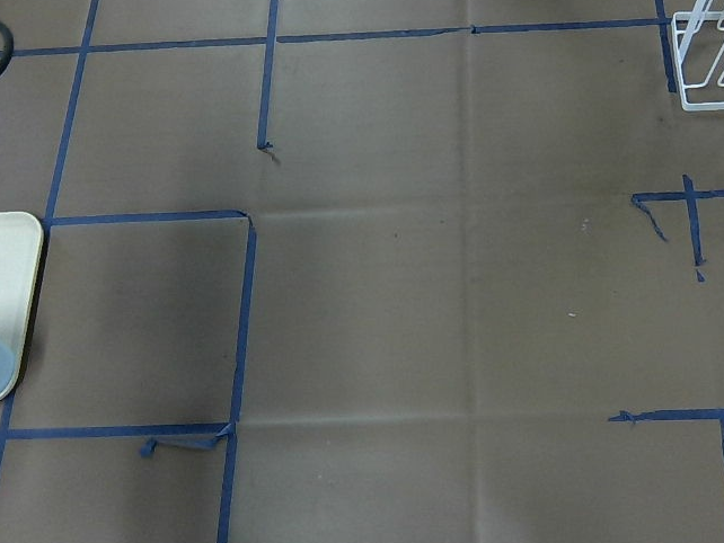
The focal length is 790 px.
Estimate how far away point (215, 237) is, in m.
0.885
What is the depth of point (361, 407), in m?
0.798
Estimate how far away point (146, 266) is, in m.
0.875
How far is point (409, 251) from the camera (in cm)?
86.5
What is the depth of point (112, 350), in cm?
83.6
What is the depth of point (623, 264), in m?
0.848
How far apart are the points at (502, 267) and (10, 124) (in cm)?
62.8
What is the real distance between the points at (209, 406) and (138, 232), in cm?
22.5
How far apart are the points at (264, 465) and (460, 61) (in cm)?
51.1
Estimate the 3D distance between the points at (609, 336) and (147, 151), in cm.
57.7
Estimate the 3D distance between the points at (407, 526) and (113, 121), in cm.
58.9
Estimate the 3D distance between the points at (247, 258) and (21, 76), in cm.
40.6
